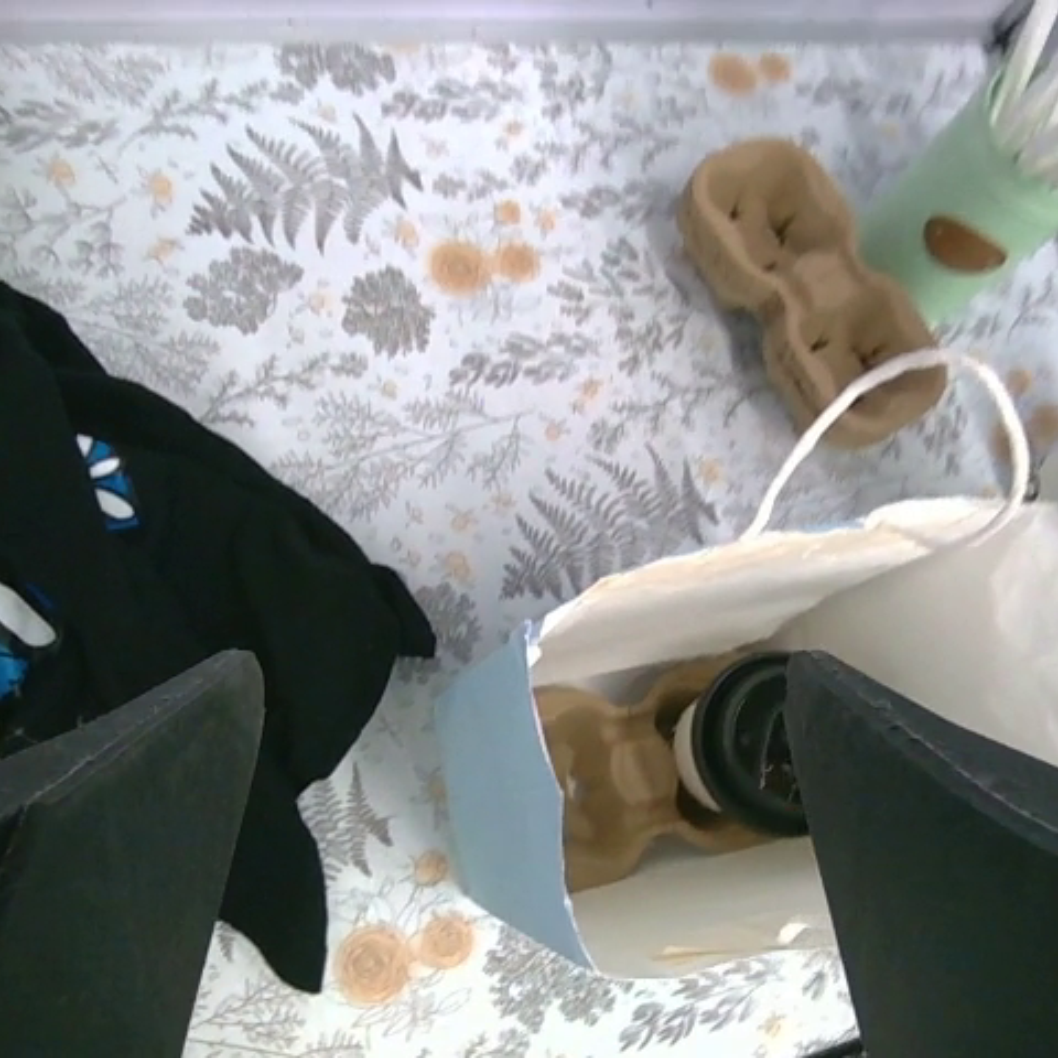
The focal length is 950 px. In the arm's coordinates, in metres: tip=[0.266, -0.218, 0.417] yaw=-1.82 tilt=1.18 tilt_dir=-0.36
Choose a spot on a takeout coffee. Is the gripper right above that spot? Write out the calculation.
Takeout coffee: at (750, 739)
Where the gripper would land: (342, 775)
Gap right in the image ≈ 0.178 m
Gap up in the image ≈ 0.013 m
Image right, in the arm's axes = (cos(yaw), sin(yaw)) = (cos(-1.82), sin(-1.82)) = (-0.247, -0.969)
Image up, in the arm's axes = (-sin(yaw), cos(yaw)) = (0.969, -0.247)
Move = gap right · image right + gap up · image up = 0.178 · (-0.247, -0.969) + 0.013 · (0.969, -0.247) = (-0.031, -0.176) m
Target = tip + move = (0.266, -0.218) + (-0.031, -0.176) = (0.235, -0.394) m
Distance to move = √((-0.031)² + (-0.176)²) = 0.179 m
Lined up (within 0.02 m)? 0.179 ≥ 0.02, so no
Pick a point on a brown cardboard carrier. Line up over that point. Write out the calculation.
Brown cardboard carrier: at (607, 772)
Where the gripper would land: (342, 775)
Gap right in the image ≈ 0.140 m
Gap up in the image ≈ 0.002 m
Image right, in the arm's axes = (cos(yaw), sin(yaw)) = (cos(-1.82), sin(-1.82)) = (-0.247, -0.969)
Image up, in the arm's axes = (-sin(yaw), cos(yaw)) = (0.969, -0.247)
Move = gap right · image right + gap up · image up = 0.140 · (-0.247, -0.969) + 0.002 · (0.969, -0.247) = (-0.033, -0.136) m
Target = tip + move = (0.266, -0.218) + (-0.033, -0.136) = (0.233, -0.354) m
Distance to move = √((-0.033)² + (-0.136)²) = 0.140 m
Lined up to begin with (within 0.02 m)? 0.140 ≥ 0.02, so no
